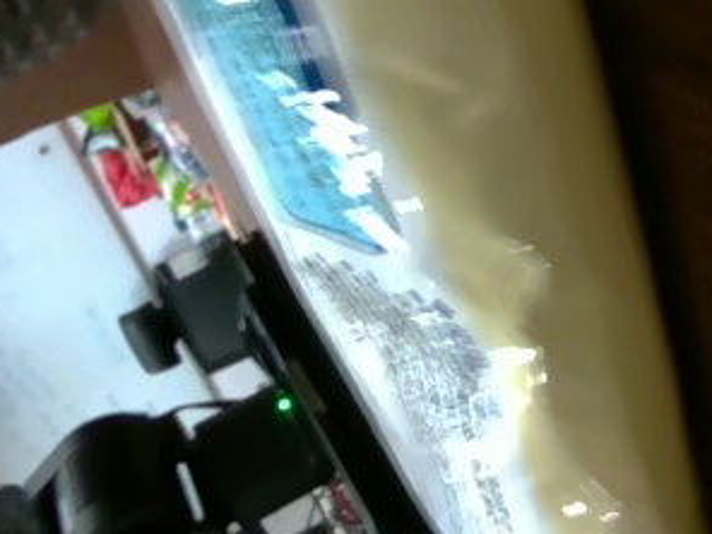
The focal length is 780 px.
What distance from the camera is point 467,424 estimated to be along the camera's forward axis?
0.100m

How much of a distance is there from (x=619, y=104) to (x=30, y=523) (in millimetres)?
85

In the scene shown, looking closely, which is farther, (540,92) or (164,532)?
(164,532)

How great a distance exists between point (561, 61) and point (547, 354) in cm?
2.9

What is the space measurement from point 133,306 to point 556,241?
9.395ft

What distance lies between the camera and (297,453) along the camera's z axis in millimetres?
401

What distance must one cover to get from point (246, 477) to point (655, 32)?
1.176 feet

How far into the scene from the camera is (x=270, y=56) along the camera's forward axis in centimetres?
8.6

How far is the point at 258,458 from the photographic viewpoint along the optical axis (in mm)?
399

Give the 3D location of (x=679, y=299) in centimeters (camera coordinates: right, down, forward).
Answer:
(3.7, 0.4, 8.7)

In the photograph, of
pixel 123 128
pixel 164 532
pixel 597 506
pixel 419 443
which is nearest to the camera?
pixel 597 506

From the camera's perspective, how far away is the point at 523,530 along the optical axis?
0.100m

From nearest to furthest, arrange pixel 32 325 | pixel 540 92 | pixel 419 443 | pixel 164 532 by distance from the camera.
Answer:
pixel 540 92, pixel 419 443, pixel 164 532, pixel 32 325

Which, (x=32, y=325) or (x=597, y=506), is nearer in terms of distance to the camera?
(x=597, y=506)

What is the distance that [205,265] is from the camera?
2.600 meters

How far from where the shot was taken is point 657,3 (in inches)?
2.65

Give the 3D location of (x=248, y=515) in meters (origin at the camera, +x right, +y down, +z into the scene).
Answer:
(-0.052, 0.122, 0.390)

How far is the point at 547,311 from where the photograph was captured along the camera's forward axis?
7.5 centimetres

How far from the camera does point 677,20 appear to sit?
0.066 m

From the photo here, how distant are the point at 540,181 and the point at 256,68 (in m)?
0.040

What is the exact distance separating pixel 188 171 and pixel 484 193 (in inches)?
86.08

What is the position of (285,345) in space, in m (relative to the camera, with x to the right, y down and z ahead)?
(-0.039, 0.043, 0.440)

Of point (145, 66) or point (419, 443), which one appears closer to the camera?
point (419, 443)
